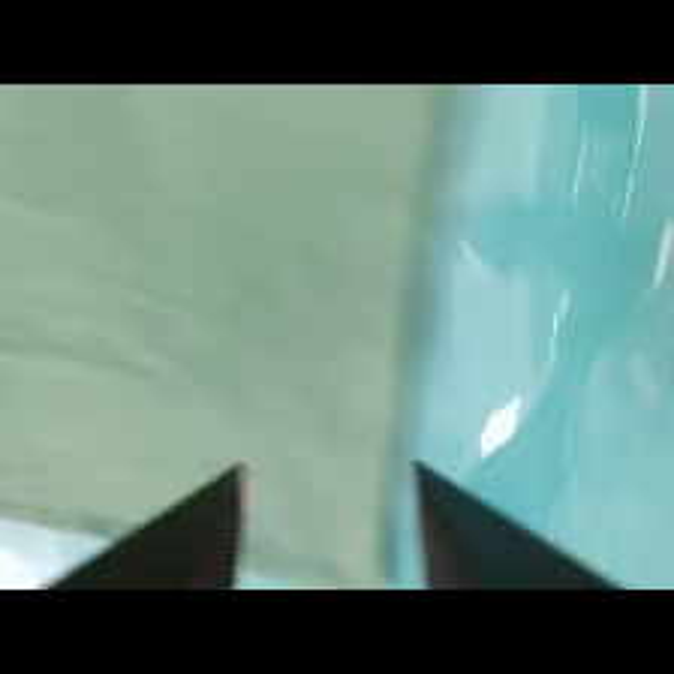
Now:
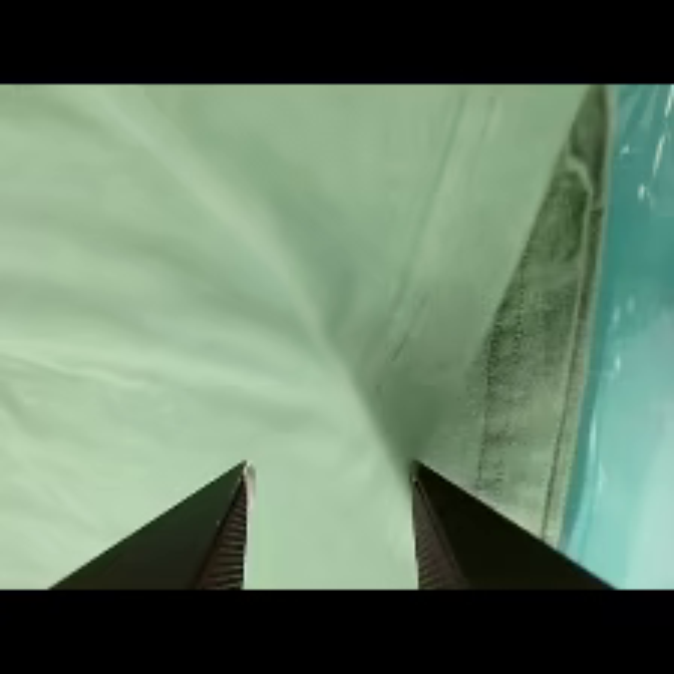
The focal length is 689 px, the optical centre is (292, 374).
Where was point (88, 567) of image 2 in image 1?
on the gripper
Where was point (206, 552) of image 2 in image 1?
on the gripper
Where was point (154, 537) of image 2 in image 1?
on the gripper
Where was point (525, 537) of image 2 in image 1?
on the gripper
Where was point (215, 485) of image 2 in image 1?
on the gripper
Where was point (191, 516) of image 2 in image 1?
on the gripper
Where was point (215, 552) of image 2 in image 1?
on the gripper
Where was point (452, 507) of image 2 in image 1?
on the gripper
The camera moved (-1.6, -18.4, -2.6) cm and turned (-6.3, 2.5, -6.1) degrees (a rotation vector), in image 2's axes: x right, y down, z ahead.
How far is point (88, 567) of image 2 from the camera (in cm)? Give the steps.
In image 1: it moves with the camera, so can't triangulate
Depth by eye ~ 11.4 cm
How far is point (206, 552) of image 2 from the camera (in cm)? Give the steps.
In image 1: it moves with the camera, so can't triangulate
Depth by eye ~ 12.7 cm
